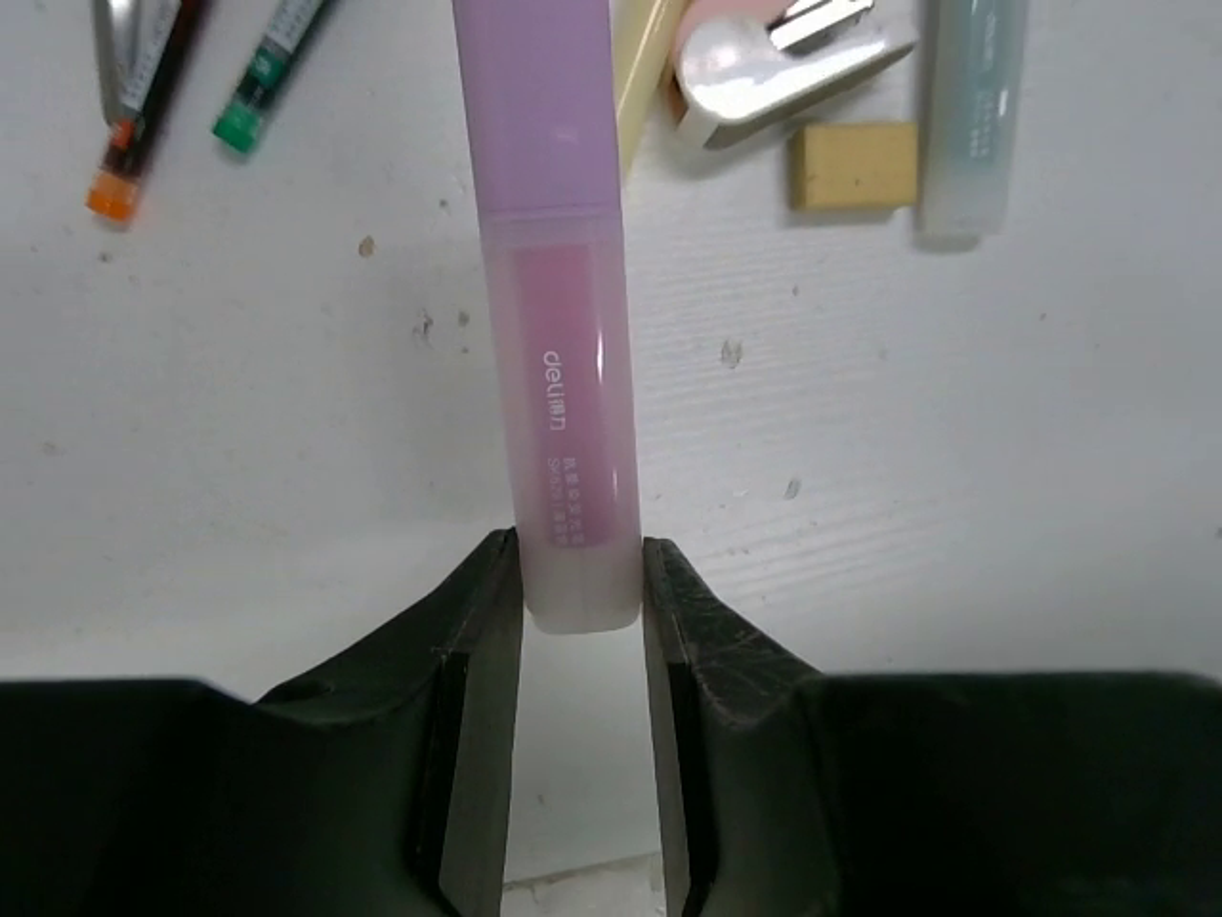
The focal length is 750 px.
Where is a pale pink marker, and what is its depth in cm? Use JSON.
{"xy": [556, 344], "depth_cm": 12.1}
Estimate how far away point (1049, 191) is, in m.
0.222
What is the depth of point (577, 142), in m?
0.111
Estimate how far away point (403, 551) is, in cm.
22.3
